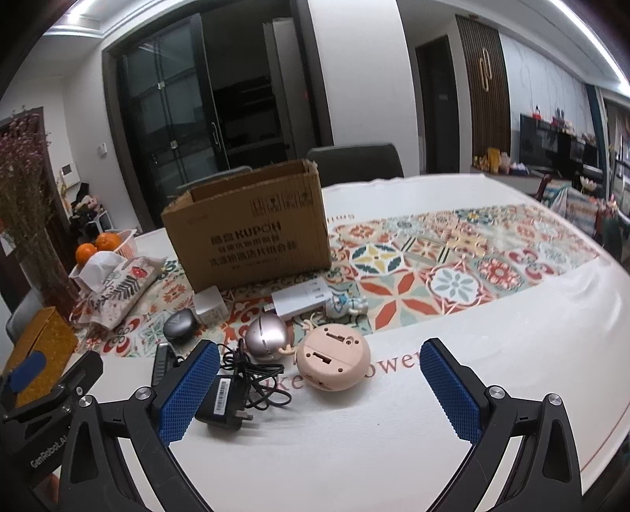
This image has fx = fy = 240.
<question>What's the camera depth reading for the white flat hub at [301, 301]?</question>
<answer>It's roughly 12.0in from the lens.</answer>
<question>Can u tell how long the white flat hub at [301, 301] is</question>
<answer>It's about 2.9in long.</answer>
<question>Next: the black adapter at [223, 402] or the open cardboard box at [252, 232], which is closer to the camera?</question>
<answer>Going with the black adapter.</answer>
